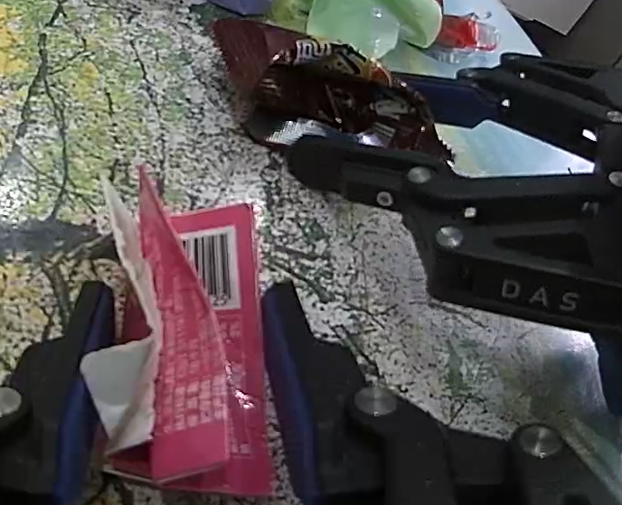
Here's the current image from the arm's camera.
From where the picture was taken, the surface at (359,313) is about 0.174 m away.
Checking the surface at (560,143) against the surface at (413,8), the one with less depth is the surface at (560,143).
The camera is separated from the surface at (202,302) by 0.103 m.
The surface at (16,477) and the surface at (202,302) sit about 0.049 m from each other.
